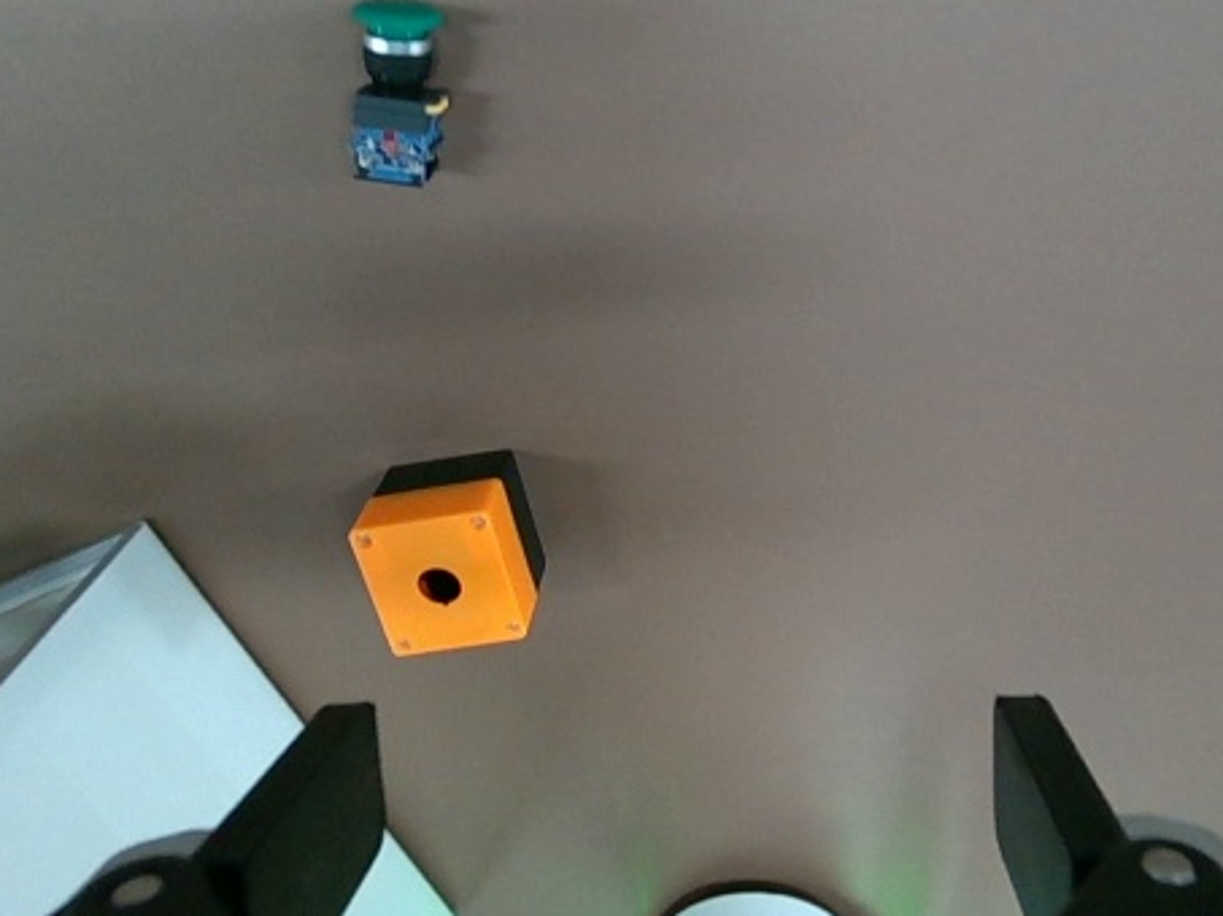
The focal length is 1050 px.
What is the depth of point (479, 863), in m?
0.69
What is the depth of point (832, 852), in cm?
68.5
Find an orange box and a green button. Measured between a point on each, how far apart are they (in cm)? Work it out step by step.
Orange box: at (446, 547), depth ≈ 51.4 cm
Green button: at (392, 20), depth ≈ 44.9 cm
Offset in the image plane ≈ 24.0 cm
Depth offset = 51.4 - 44.9 = 6.5 cm
Distance = sqrt(offset in the image plane^2 + depth offset^2) = sqrt(24.0^2 + 6.5^2) = 24.9 cm
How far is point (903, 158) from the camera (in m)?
0.50
